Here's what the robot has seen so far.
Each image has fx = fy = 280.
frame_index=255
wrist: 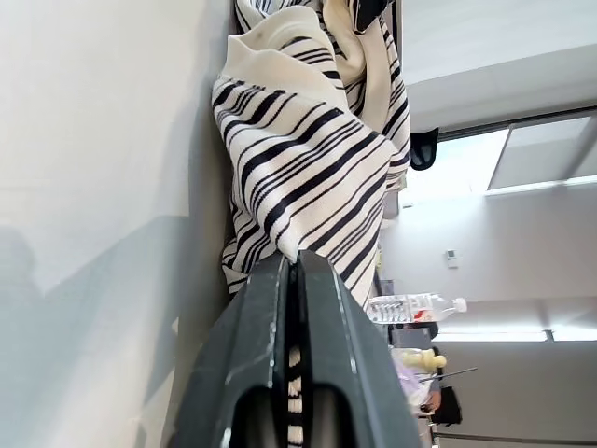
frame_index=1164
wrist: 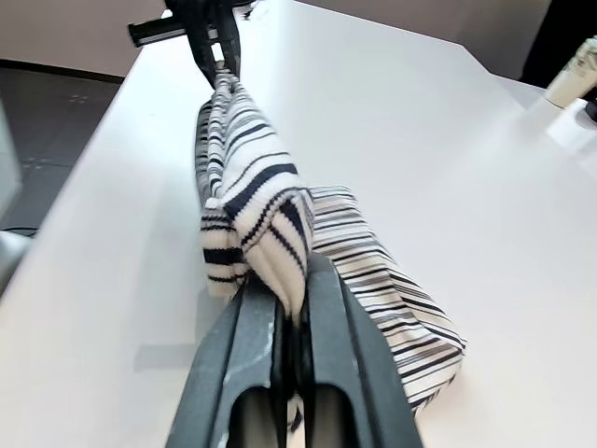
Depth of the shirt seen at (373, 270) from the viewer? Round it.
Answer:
9 in.
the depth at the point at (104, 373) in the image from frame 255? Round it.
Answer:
3 in.
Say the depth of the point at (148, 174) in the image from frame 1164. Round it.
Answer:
12 in.
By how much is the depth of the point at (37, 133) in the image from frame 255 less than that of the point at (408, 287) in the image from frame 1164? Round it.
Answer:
6 in.
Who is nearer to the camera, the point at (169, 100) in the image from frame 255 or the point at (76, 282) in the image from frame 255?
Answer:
The point at (76, 282) in the image from frame 255.
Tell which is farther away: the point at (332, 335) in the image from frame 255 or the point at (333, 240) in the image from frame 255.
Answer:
The point at (333, 240) in the image from frame 255.
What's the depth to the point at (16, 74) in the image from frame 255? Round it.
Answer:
3 in.
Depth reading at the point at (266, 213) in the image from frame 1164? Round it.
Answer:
3 in.
